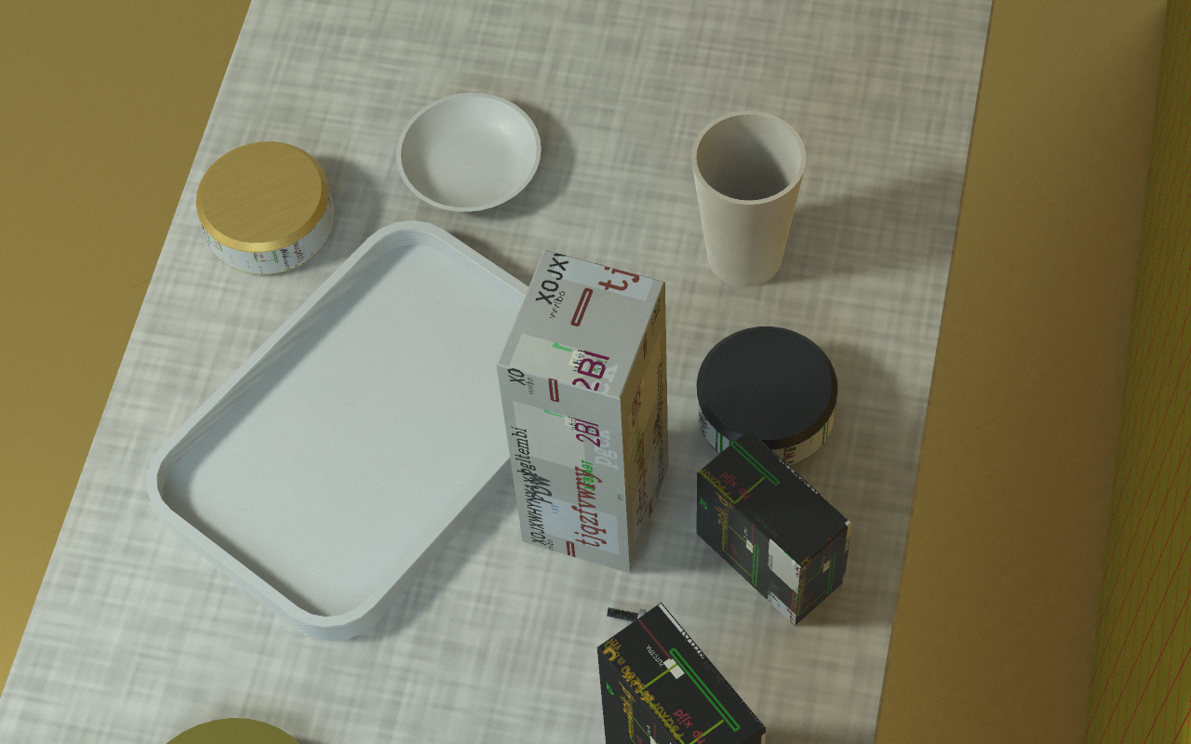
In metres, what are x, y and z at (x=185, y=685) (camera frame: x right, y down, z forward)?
(-0.238, 0.182, 1.327)

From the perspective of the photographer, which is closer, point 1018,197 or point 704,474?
point 704,474

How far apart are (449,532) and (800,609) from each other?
213 millimetres

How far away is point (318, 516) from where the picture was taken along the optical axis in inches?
54.13

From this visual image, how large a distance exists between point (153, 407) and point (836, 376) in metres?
0.422

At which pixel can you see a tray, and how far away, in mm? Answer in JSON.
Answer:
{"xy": [351, 434], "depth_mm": 1402}

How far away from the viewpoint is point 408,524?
1.370 m

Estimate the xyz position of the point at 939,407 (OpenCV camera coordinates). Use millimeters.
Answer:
(334, 35, 2217)

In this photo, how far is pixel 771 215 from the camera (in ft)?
4.484

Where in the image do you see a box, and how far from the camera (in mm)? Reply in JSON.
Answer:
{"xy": [586, 408], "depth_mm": 1188}

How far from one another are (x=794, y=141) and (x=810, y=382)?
145mm

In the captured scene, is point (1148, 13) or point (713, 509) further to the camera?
point (1148, 13)

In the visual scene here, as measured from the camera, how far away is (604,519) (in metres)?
1.298

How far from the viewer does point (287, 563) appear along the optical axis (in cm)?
136.0

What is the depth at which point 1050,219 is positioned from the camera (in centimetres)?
231.9

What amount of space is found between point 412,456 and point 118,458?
18.2 centimetres

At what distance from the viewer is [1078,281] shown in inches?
89.84

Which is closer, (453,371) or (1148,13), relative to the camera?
(453,371)

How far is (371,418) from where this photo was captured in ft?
4.617
